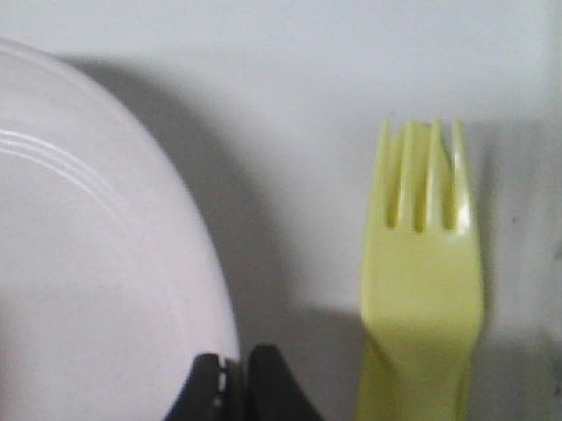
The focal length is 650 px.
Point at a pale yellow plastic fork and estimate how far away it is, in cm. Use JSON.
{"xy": [423, 282], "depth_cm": 13.7}
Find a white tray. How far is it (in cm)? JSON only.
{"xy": [261, 41], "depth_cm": 17.7}
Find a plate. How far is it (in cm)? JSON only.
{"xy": [5, 223], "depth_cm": 17.1}
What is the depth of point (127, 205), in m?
0.16
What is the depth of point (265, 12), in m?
0.18
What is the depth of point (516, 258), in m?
0.14
